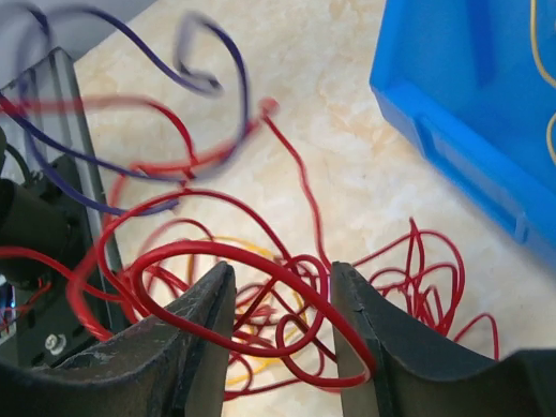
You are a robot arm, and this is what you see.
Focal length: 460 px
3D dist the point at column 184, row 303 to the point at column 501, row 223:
0.166 m.
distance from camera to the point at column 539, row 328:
0.208 m.
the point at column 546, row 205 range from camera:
0.178 m.
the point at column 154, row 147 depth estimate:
0.400 m.
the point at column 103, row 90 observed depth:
0.485 m.
